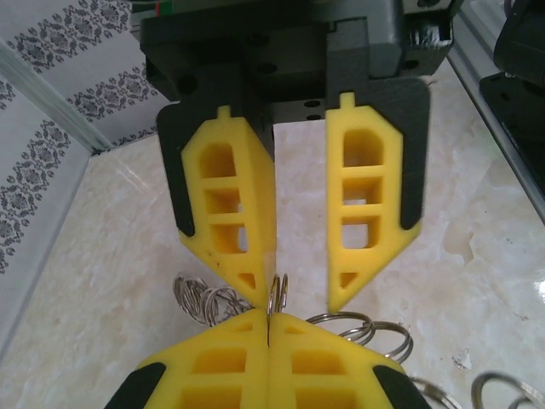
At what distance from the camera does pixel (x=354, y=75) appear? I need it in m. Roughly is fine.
approximately 0.09 m
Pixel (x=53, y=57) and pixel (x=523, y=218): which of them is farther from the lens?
pixel (x=53, y=57)
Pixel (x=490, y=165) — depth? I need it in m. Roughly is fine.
approximately 0.36 m
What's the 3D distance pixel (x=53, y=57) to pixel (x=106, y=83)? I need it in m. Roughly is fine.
approximately 0.10 m
